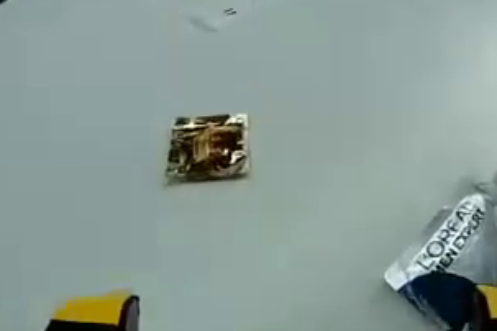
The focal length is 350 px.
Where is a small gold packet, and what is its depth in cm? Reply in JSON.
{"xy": [209, 146], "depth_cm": 27.0}
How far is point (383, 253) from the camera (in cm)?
21.0
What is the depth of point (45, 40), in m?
0.415
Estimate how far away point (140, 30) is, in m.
0.405
